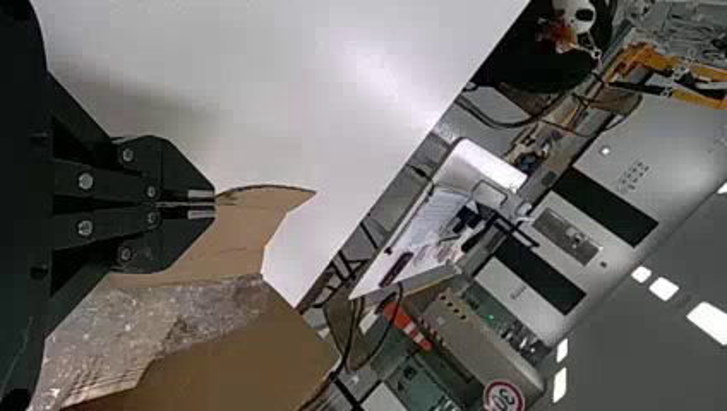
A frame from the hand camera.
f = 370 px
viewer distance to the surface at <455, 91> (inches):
19.5
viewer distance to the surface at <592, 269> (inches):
324.0
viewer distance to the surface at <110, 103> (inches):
8.9
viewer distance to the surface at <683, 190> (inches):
289.6
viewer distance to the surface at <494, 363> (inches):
282.5
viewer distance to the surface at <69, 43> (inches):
7.5
